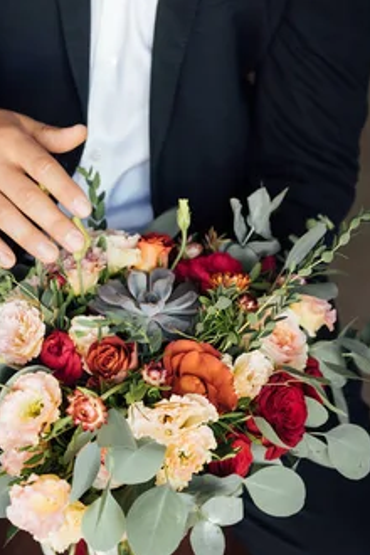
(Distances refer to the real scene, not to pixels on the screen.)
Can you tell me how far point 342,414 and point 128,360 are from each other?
0.24 meters

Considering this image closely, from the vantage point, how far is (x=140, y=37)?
57.5 inches

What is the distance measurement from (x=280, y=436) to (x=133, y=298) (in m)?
0.20

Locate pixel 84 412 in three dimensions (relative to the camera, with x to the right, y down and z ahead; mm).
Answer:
(-93, 126, 1027)

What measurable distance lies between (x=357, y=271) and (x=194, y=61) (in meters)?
1.10

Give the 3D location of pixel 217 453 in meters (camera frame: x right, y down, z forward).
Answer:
(0.03, 0.17, 1.08)

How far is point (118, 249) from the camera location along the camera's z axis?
1.15 m

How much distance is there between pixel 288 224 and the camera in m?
1.49

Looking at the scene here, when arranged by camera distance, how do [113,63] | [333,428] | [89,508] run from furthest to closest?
[113,63] > [333,428] > [89,508]

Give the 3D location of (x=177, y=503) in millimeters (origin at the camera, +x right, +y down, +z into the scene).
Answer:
(-7, 208, 1014)

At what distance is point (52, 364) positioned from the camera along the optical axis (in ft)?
3.50

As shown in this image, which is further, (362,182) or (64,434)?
(362,182)

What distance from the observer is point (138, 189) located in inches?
61.6

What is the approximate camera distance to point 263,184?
1524 mm

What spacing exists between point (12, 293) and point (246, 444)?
0.28m

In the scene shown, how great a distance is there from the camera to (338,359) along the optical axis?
1187 mm

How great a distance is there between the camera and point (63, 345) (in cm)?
107

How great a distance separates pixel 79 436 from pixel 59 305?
0.16 m

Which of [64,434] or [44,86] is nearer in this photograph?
[64,434]

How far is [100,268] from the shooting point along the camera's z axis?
3.70 ft

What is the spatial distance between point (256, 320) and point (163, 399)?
132 millimetres

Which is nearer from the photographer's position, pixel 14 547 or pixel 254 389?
pixel 254 389

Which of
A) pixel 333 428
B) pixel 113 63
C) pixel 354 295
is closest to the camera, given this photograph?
pixel 333 428
